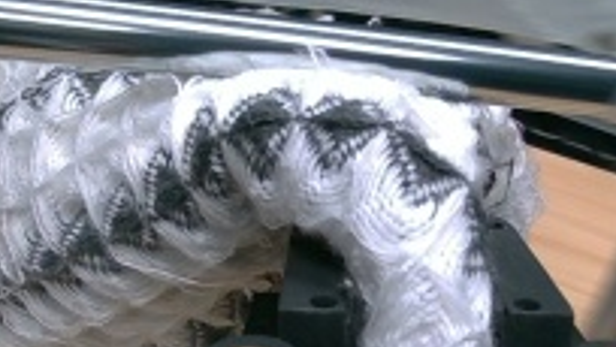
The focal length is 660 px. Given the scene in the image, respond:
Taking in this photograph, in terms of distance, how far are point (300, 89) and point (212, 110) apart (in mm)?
12

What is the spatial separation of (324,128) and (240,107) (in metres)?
0.012

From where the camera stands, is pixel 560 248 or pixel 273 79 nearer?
pixel 273 79

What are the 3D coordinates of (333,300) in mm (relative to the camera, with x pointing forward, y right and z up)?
(77, 3, -15)

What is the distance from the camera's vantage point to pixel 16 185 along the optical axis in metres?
0.115

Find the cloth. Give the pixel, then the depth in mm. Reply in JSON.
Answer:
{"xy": [98, 209], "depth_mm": 101}

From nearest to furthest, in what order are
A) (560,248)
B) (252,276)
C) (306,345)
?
1. (306,345)
2. (252,276)
3. (560,248)

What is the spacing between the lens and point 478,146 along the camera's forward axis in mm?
83

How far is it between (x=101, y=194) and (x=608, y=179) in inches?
19.19

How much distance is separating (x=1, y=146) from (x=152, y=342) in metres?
0.044

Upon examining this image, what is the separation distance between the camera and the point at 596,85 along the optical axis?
87 millimetres

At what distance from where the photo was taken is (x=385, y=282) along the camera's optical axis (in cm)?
7.6

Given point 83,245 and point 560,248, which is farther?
point 560,248

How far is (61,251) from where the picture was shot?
10.9 centimetres

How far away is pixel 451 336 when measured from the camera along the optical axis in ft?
0.240

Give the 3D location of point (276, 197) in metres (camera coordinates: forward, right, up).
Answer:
(0.085, -0.004, -0.003)

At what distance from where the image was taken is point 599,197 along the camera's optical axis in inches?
18.82

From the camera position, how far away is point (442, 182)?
7.9 centimetres
